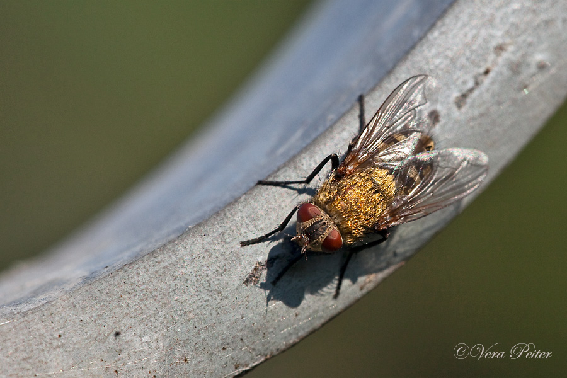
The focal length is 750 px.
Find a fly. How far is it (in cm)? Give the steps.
Location: (382, 181)
Edges: (274, 281), (469, 148)
Size in pixels = sqrt((469 - 274)^2 + (281 - 148)^2) = 236 px
Physical size: about 1.2 cm
Distance from the camera = focal length * physical size / size in pixels = 750 * 1.2 / 236 = 3.8 cm
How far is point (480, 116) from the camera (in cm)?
3.4
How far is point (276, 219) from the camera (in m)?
0.033
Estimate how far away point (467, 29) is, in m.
0.033
